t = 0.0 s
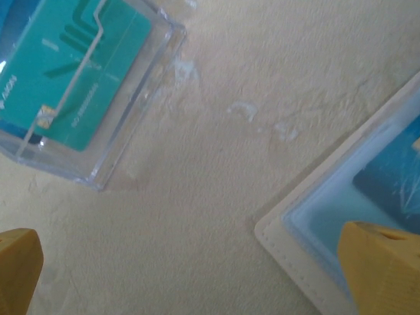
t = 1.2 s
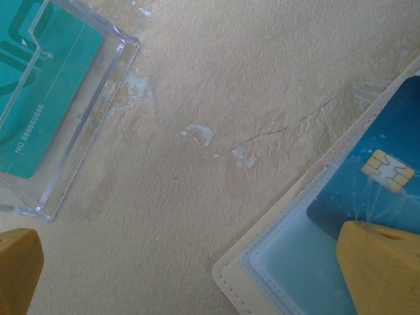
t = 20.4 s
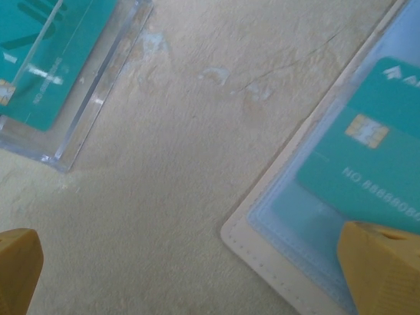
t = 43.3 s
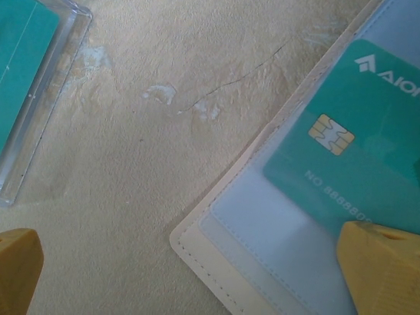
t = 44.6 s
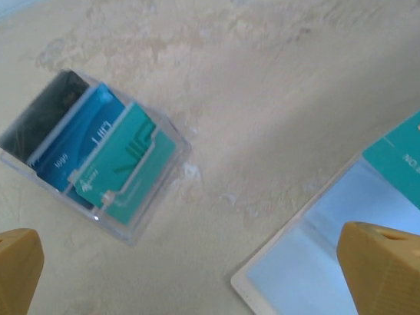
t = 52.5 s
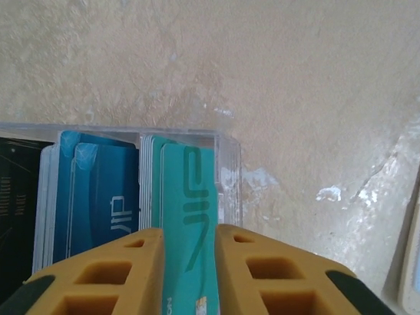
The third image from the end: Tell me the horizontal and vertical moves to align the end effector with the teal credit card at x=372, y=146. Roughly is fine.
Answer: Right by 0.06 m, up by 0.03 m.
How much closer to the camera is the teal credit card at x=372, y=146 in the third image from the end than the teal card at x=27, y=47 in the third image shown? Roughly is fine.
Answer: 0.06 m.
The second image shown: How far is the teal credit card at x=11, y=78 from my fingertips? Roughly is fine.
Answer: 0.11 m.
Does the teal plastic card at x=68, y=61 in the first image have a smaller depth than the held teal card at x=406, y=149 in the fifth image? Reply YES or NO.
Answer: NO.
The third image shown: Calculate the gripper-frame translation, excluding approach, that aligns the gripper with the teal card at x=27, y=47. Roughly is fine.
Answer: Left by 0.08 m, up by 0.04 m.
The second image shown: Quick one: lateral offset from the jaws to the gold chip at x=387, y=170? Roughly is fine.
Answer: Right by 0.06 m.
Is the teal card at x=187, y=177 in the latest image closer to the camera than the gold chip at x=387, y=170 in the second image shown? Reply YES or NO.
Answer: NO.
